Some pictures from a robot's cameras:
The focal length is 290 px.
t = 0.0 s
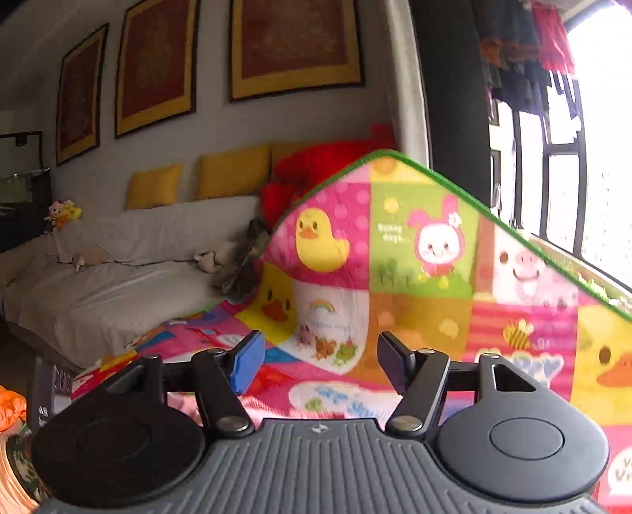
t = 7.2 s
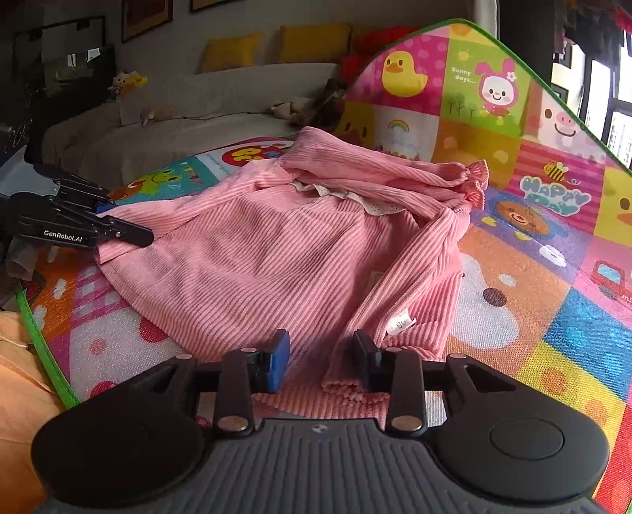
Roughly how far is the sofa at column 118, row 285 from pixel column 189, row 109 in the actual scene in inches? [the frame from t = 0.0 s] about 39.9 in
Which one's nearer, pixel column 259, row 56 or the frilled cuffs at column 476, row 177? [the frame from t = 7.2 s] the frilled cuffs at column 476, row 177
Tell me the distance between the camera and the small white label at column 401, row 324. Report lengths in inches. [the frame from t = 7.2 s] about 6.6 in
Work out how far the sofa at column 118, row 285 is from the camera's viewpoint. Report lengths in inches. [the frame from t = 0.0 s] about 41.2 in
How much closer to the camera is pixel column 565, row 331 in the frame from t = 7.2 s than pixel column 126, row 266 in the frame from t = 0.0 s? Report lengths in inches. 44.0 in
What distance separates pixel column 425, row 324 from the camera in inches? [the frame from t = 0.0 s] about 19.4 in
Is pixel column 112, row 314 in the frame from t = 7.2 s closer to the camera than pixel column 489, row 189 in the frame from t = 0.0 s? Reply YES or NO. YES
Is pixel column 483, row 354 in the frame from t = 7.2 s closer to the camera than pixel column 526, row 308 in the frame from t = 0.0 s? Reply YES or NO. YES
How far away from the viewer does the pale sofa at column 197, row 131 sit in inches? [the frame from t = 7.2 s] about 42.1 in
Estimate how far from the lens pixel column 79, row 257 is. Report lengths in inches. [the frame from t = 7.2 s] about 9.5 in
